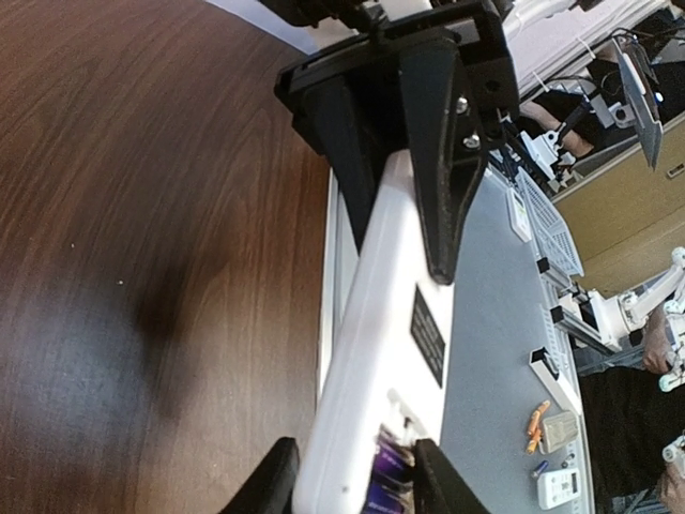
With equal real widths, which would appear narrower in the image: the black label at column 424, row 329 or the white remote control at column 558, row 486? The white remote control.
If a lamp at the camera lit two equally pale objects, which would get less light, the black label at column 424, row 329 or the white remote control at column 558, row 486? The white remote control.
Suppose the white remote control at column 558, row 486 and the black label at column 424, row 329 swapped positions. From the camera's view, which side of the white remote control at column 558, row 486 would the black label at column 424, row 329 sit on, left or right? Right.
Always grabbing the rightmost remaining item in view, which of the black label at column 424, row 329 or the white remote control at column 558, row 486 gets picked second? The black label.
